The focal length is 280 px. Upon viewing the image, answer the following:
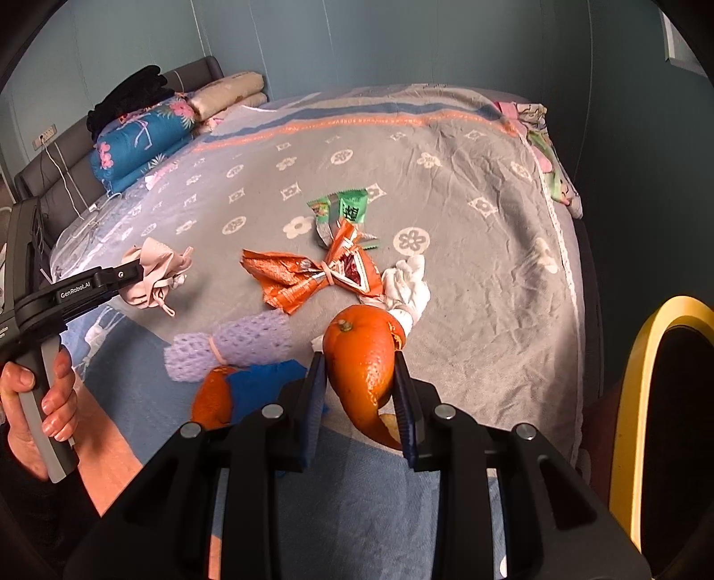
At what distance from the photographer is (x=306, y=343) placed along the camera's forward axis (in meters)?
0.246

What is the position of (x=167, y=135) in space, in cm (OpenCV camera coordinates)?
(-104.0, -83.5, 103.7)

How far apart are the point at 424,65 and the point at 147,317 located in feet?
5.392

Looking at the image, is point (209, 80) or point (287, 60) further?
point (209, 80)

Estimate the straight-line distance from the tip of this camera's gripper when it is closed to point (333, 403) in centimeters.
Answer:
9.1

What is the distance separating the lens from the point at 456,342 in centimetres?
21.5

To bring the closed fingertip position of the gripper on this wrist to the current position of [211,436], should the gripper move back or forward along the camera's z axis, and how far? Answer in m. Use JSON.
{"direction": "back", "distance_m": 0.065}

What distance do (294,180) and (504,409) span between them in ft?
1.556

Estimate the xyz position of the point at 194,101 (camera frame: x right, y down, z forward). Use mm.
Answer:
(-972, -1111, 1119)

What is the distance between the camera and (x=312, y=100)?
1229 millimetres

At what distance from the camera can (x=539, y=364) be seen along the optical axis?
0.181 meters

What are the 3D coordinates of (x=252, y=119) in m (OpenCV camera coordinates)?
(-0.410, -0.655, 0.851)

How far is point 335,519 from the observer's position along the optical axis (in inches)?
5.41

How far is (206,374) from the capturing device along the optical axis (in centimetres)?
21.2

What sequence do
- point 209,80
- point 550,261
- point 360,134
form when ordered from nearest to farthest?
point 550,261 → point 360,134 → point 209,80

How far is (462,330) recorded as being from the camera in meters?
0.222

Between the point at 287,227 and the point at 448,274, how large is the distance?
0.774ft

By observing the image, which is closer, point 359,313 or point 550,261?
point 359,313

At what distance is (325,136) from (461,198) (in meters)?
0.397

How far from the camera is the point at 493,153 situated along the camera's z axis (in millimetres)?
367

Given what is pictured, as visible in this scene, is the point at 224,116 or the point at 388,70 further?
the point at 224,116

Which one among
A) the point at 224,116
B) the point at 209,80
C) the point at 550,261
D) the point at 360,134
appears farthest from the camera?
the point at 209,80

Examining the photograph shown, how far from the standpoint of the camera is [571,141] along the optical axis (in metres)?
0.979

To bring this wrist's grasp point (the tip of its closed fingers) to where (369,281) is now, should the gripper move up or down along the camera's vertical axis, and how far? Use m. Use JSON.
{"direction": "up", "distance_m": 0.044}

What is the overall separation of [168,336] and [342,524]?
0.285 meters

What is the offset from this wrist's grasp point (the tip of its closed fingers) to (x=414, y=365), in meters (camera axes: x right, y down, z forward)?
(0.044, 0.025, 0.082)

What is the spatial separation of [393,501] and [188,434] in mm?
149
